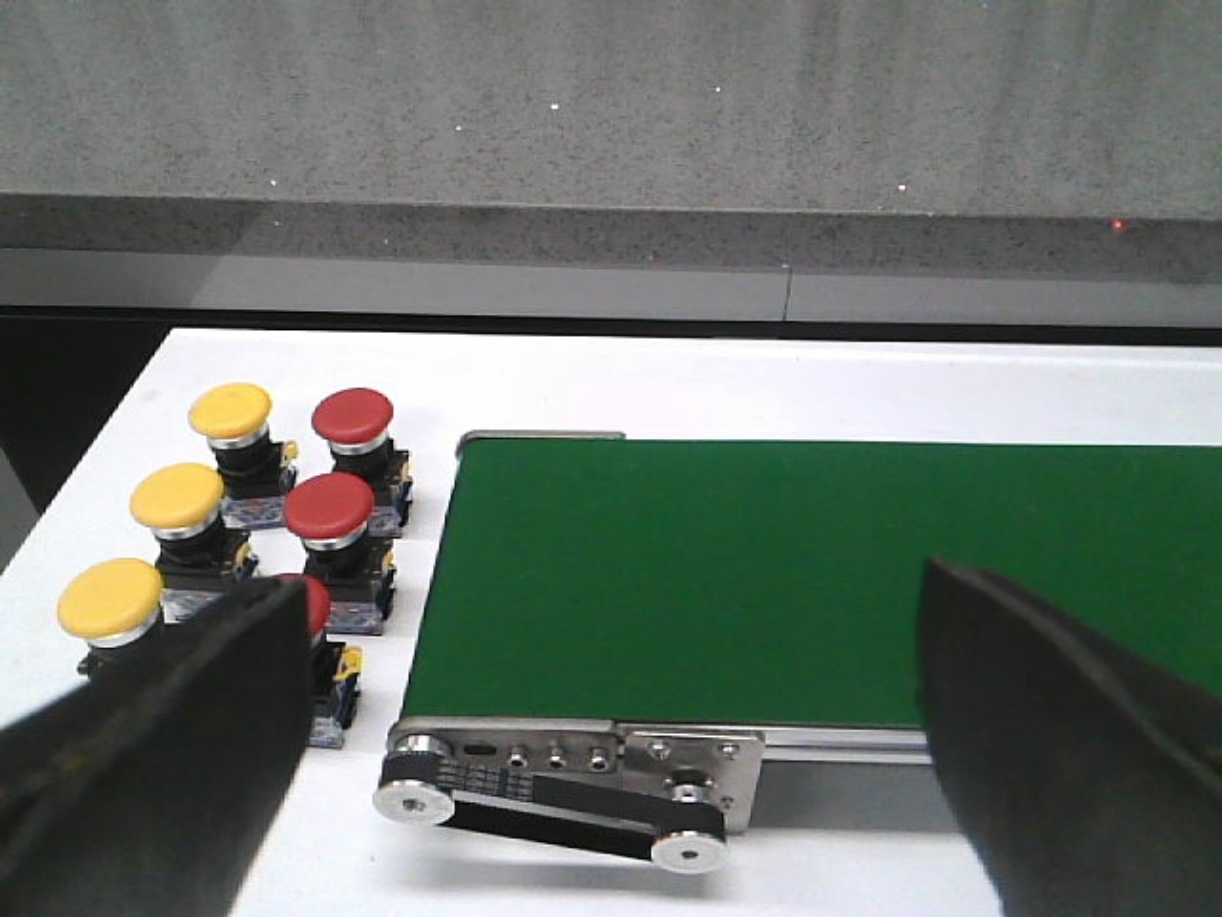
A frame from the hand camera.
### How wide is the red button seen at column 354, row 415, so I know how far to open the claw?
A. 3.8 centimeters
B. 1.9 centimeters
A.

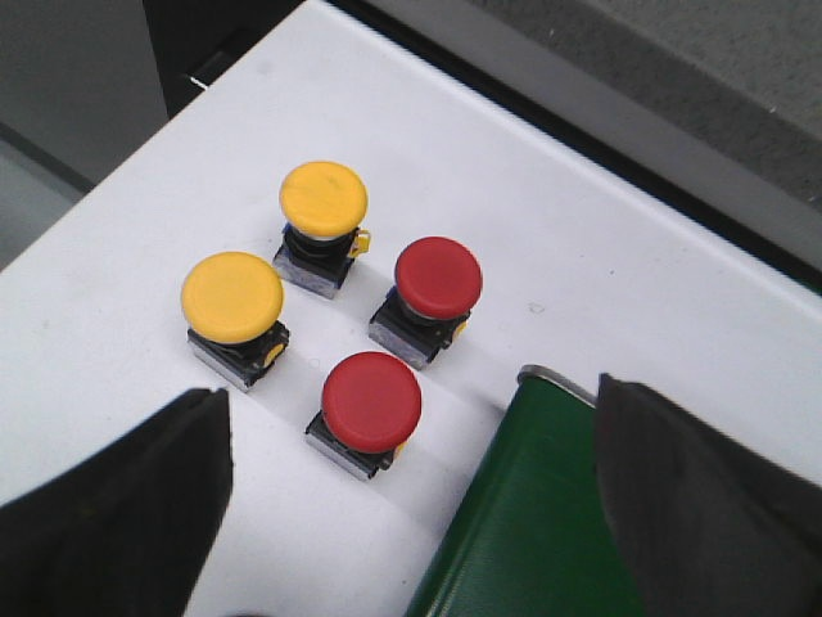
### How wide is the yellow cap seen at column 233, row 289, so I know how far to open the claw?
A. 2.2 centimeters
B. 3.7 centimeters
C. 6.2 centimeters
B.

